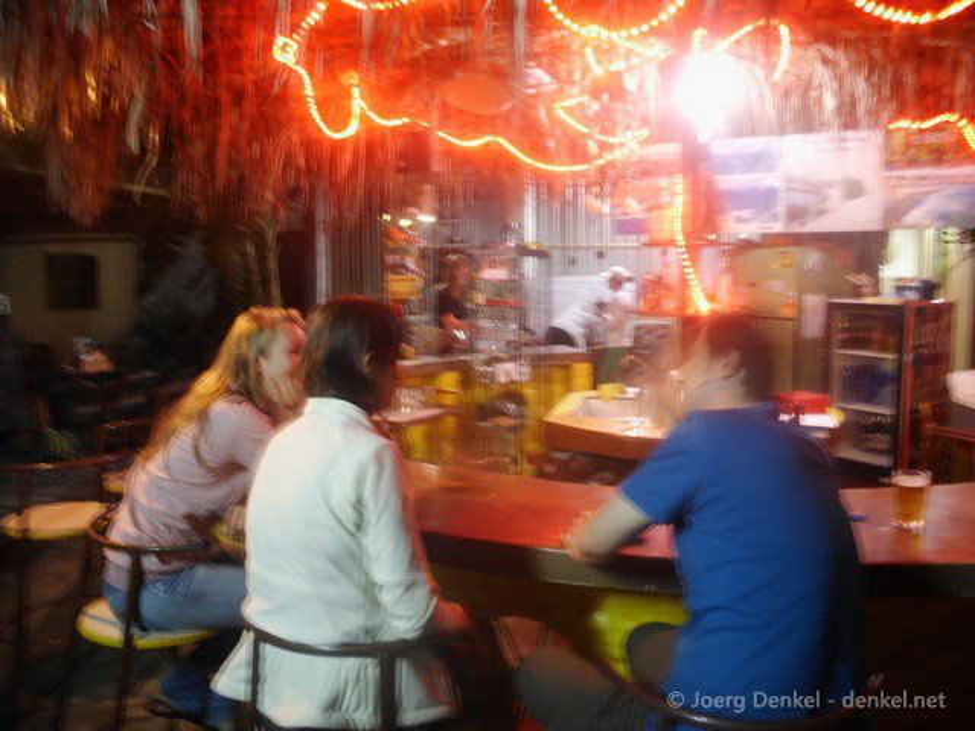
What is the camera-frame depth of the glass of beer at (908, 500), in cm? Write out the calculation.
Edge pixels: (911, 469), (911, 531)
Real size parallel to the image plane ≈ 15.4 cm
Size in pixels = 531 − 469 = 62 px
Focal length ≈ 790 px
Depth = focal length × real size / size in pixels = 790 × 15.4 / 62 = 196.2 cm
